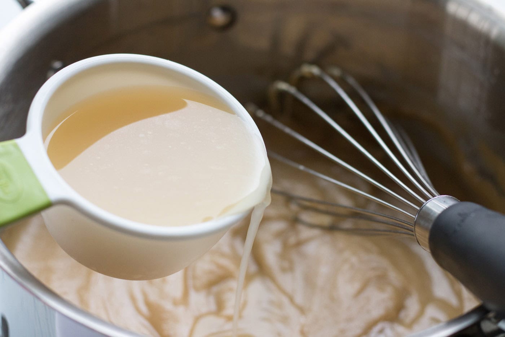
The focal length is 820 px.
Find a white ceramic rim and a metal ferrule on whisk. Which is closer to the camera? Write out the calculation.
White ceramic rim: pixel (79, 201), depth ≈ 29.6 cm
Metal ferrule on whisk: pixel (430, 218), depth ≈ 34.0 cm
Comparison: 29.6 < 34.0
Answer: white ceramic rim
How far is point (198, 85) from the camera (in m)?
0.357
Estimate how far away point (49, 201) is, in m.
0.292
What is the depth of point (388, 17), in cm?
48.1
